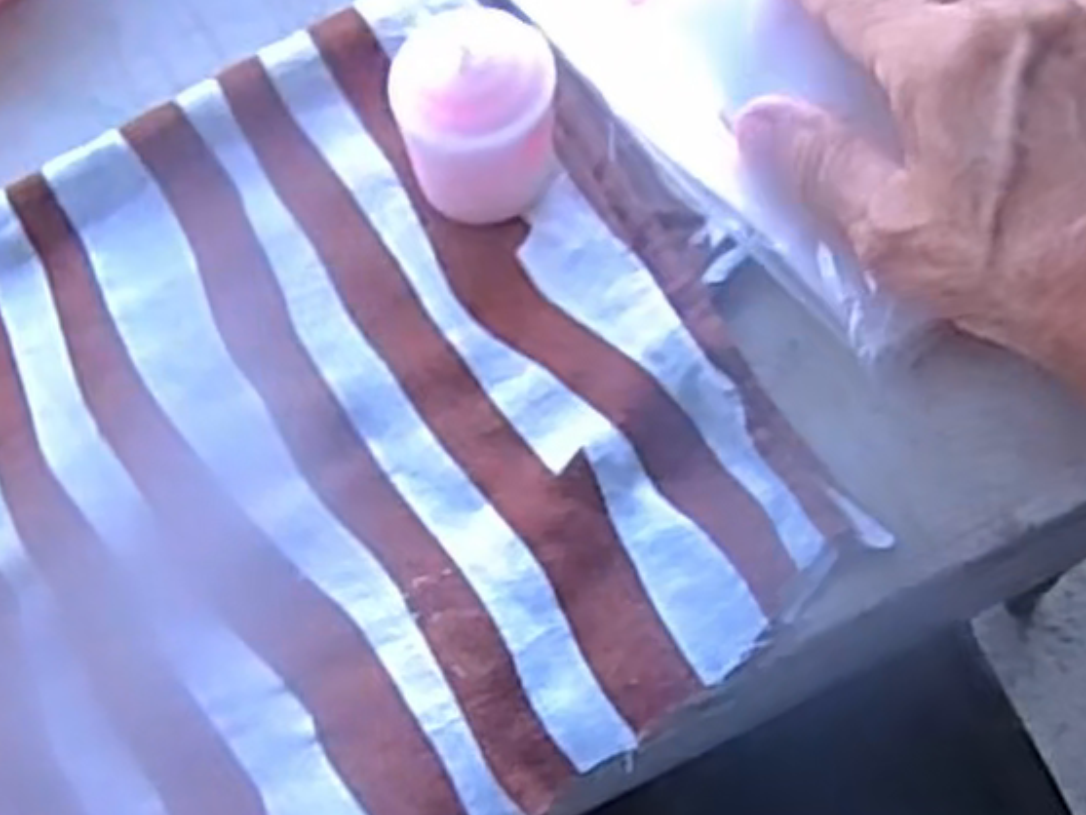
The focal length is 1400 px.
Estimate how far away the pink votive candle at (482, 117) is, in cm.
33.9
